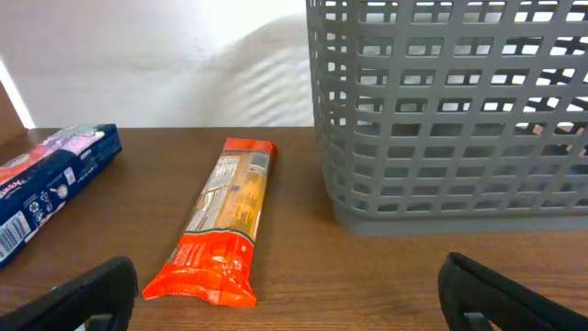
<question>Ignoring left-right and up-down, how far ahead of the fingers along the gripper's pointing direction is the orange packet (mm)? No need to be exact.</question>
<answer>127 millimeters</answer>
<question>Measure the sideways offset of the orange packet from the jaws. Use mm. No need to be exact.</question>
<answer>Left: 77 millimeters</answer>
